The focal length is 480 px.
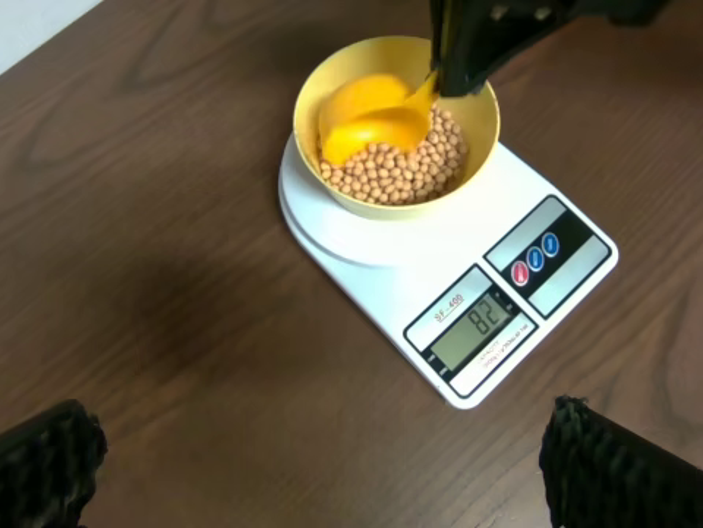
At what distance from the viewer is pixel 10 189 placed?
0.371 meters

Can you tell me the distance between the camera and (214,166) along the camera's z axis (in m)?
0.370

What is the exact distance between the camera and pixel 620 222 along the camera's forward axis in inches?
13.39

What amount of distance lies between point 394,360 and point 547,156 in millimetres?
191

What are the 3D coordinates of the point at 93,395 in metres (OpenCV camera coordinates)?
(-0.175, 0.089, 0.311)

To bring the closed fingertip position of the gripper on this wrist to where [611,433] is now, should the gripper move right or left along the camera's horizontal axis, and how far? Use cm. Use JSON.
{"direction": "right", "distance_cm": 5.0}

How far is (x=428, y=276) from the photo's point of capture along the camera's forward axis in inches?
12.19

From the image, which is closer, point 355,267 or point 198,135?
point 355,267

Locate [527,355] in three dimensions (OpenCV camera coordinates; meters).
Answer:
(0.112, 0.059, 0.310)

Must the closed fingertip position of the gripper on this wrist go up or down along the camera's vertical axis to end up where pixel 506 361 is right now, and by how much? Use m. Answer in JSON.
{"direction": "down", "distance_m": 0.025}

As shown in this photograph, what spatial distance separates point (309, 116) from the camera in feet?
0.957

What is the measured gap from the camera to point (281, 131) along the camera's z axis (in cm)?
37.9

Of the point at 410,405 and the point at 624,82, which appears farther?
the point at 624,82

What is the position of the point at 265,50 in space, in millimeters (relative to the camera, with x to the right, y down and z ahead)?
(-75, -186, 410)

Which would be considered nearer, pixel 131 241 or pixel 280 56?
pixel 131 241

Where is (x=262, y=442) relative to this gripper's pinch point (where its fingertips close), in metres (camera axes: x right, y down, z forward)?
(-0.050, 0.078, 0.202)

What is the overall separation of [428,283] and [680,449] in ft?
0.574

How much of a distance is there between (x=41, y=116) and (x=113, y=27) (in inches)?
4.28

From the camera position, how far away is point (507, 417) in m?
0.297

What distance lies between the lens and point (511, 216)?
322 millimetres

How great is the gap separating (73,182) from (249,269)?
17.0cm

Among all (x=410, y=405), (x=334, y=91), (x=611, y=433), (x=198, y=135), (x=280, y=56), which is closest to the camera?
(x=611, y=433)

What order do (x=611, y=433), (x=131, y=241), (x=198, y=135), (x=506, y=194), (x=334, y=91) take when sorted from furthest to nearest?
(x=198, y=135) > (x=131, y=241) > (x=506, y=194) > (x=334, y=91) > (x=611, y=433)

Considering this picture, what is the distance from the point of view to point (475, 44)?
229 mm

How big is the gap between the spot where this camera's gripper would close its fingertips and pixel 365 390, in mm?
217

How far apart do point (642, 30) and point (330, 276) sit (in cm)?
33.0

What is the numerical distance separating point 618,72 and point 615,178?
98mm
